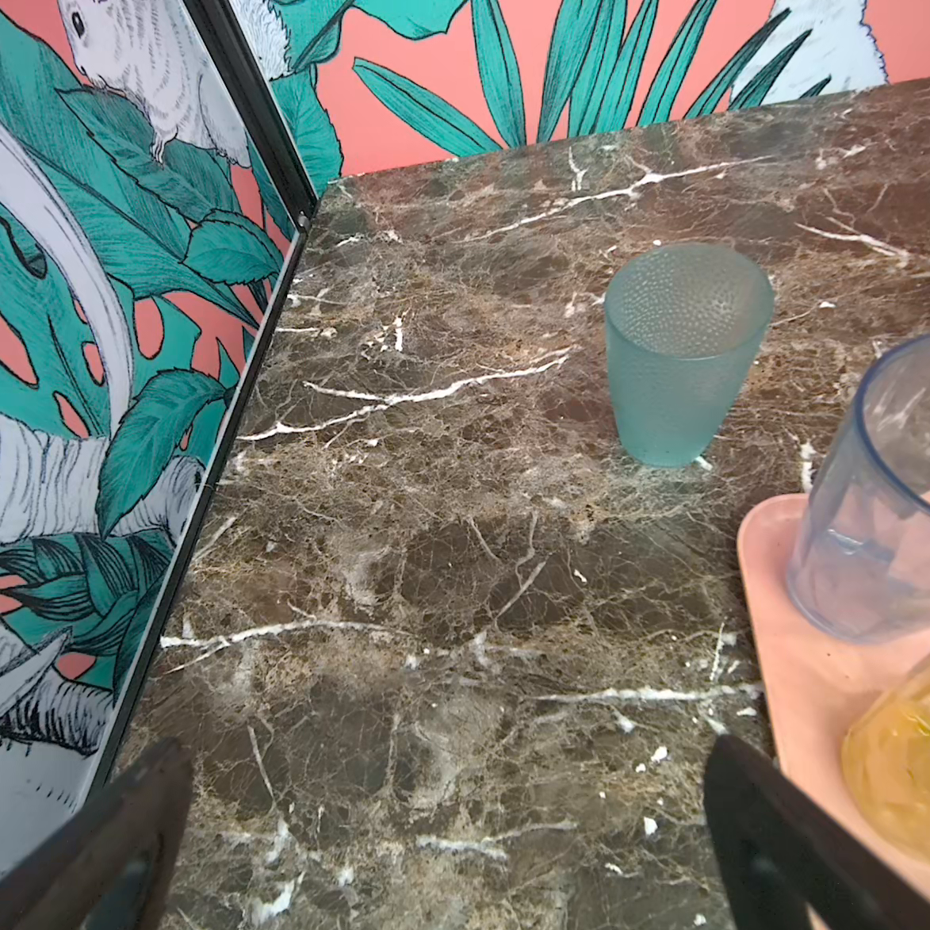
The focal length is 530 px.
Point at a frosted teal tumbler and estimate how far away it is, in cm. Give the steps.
Position in the image: (686, 299)
Opposite edges: (606, 321), (744, 380)
Size in pixels = sqrt((744 - 606)^2 + (380 - 321)^2) = 150 px
Physical size ≈ 7.6 cm
Depth = focal length * physical size / size in pixels = 530 * 7.6 / 150 = 26.9 cm
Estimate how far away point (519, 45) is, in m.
0.515
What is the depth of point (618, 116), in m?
0.554
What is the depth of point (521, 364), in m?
0.428
